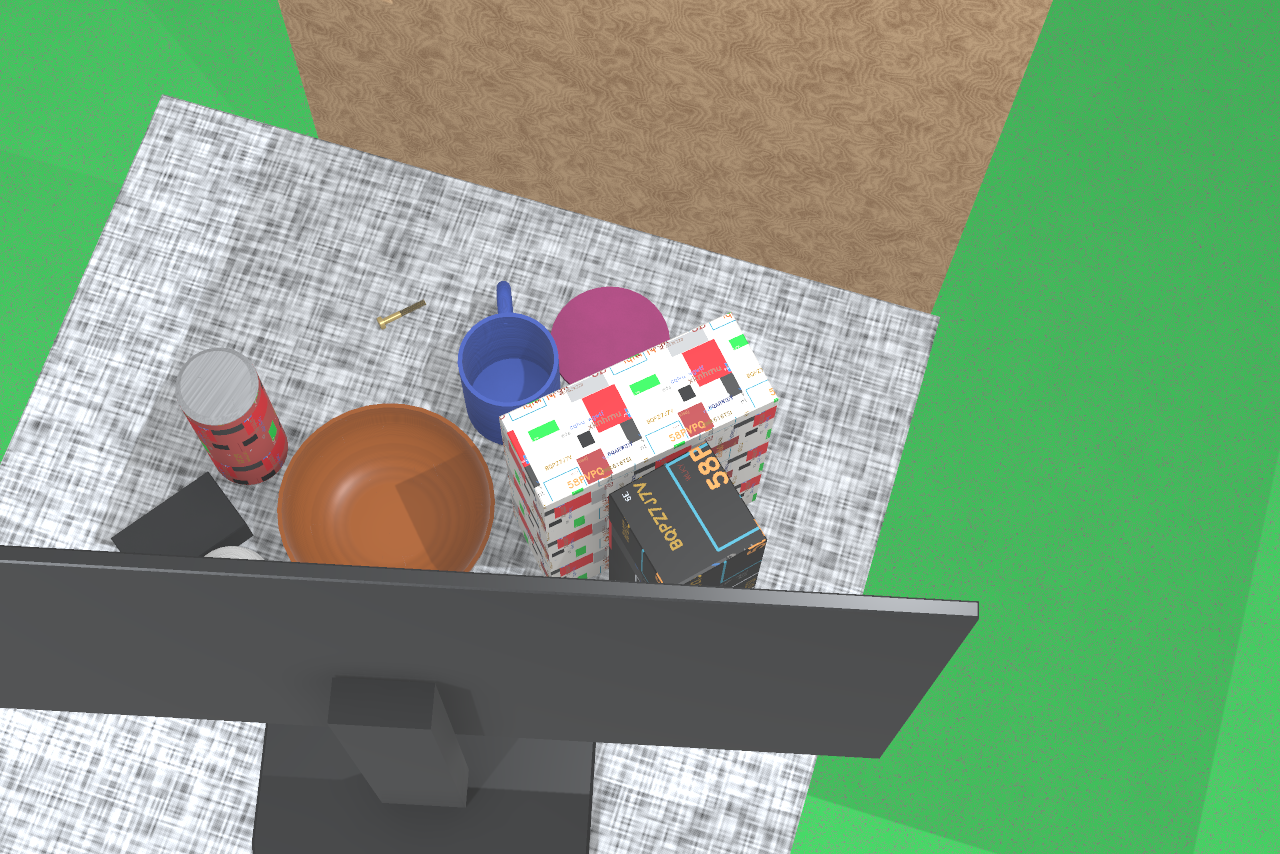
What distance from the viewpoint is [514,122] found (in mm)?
1813

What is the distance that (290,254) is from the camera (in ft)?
4.79

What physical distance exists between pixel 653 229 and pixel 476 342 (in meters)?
0.59

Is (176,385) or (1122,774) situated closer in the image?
(176,385)

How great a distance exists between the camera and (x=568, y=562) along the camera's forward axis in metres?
1.32

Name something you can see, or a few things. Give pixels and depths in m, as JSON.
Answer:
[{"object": "bowl", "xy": [387, 493], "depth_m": 1.397}, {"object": "block", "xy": [187, 523], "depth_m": 1.362}]

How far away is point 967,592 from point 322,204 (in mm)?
925

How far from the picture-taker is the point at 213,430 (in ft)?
4.23

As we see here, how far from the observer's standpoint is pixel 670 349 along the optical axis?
121.8cm

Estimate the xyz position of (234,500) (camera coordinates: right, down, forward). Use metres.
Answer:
(-0.282, 0.051, 1.398)

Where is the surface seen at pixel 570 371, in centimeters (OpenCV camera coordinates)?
(-4.9, -3.9, 142.9)

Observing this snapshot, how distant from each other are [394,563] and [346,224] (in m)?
0.26

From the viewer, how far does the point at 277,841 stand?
51.63 inches

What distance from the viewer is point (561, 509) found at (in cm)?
120.5

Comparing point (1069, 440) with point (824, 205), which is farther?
point (1069, 440)

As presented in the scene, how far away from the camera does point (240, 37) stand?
7.618 ft

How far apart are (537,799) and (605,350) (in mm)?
322

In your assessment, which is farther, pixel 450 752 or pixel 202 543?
pixel 202 543
